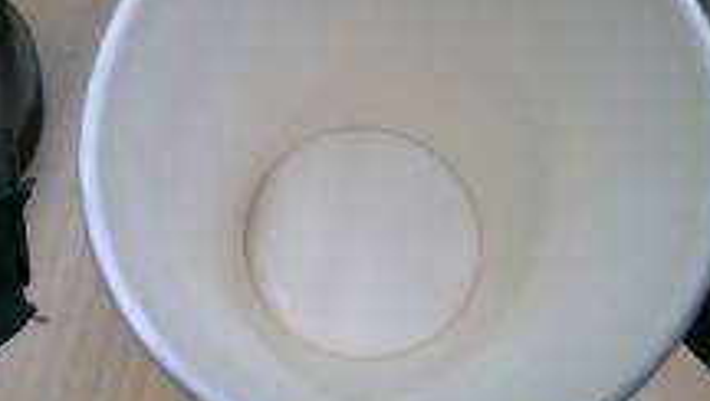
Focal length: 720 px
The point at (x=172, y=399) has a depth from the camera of 20.2 cm.
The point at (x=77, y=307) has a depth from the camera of 20.5 cm.
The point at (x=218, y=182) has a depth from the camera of 11.9 cm.
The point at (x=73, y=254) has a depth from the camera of 21.1 cm.
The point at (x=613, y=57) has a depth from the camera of 9.9 cm.
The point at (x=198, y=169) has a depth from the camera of 11.1 cm.
